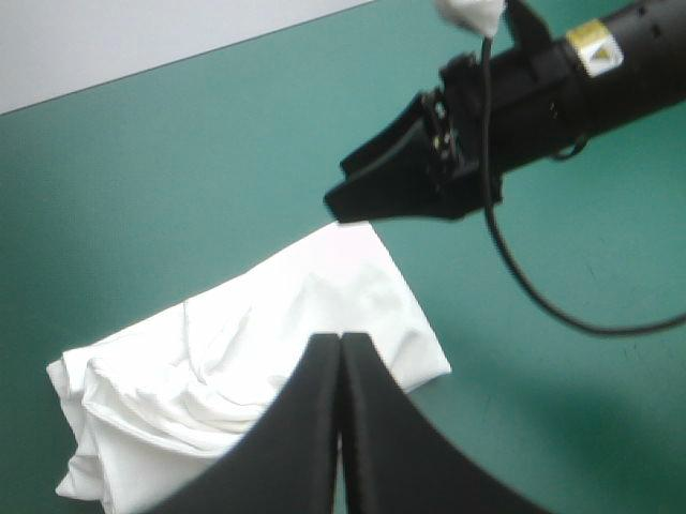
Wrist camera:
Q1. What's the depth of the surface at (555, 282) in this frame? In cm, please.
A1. 50.0

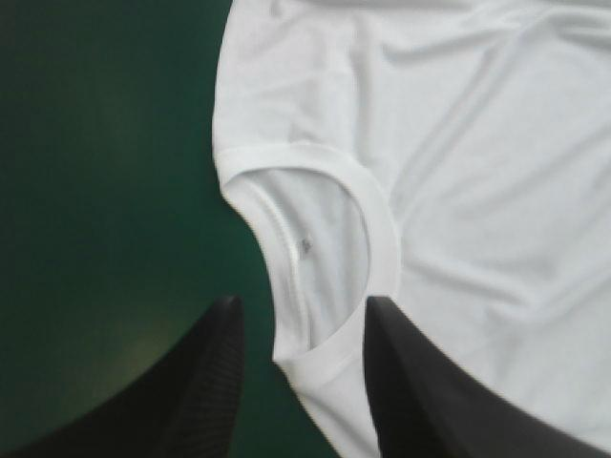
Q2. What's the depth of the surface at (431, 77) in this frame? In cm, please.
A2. 37.2

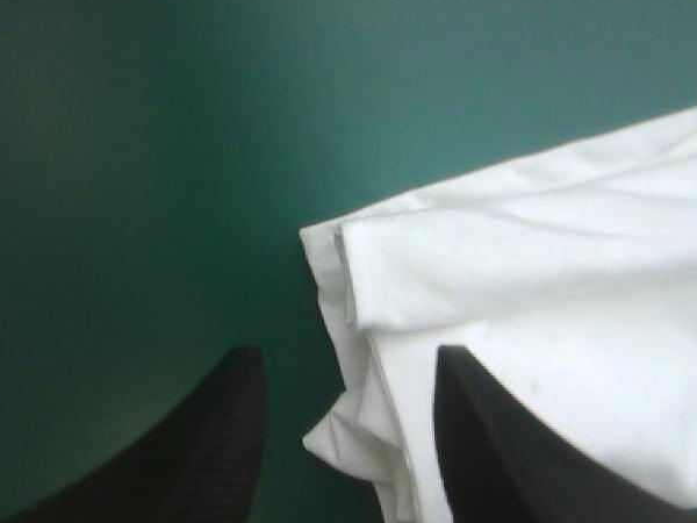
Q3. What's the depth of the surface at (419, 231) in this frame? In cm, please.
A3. 22.5

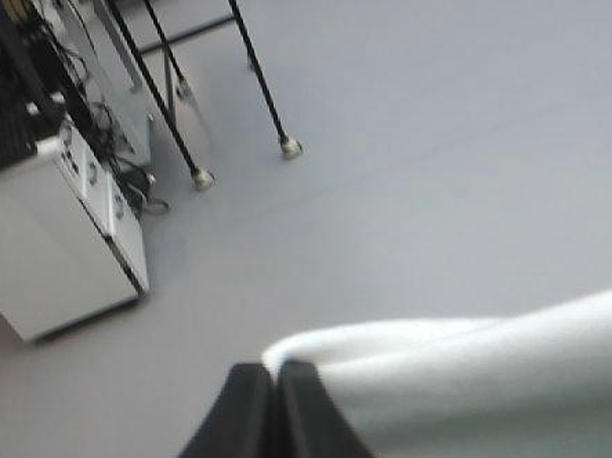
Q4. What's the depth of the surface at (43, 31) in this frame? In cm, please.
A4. 220.6

